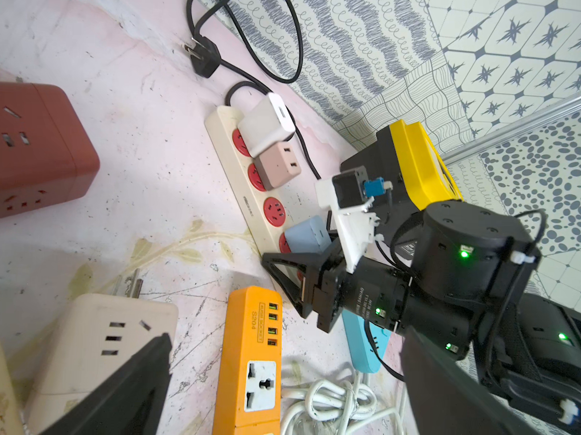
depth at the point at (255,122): 283mm
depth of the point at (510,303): 187mm
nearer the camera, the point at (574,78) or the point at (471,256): The point at (471,256)
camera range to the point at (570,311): 215mm
